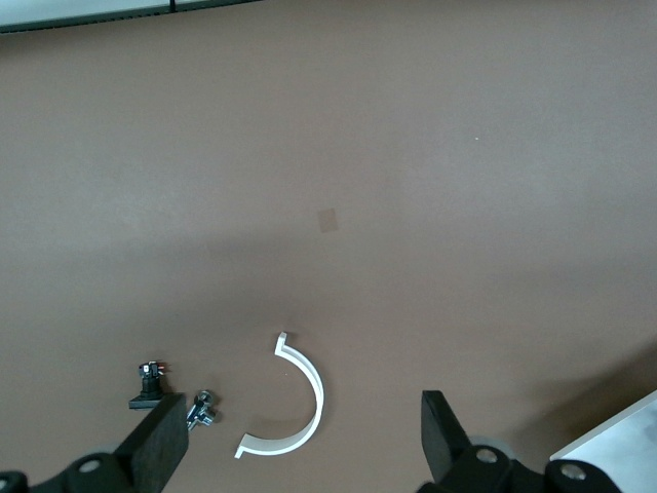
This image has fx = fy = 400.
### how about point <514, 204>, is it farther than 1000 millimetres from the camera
No

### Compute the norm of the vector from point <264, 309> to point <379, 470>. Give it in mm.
~288 millimetres

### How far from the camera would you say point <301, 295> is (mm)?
~544 millimetres

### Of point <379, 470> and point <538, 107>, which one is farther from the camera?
Point <379, 470>

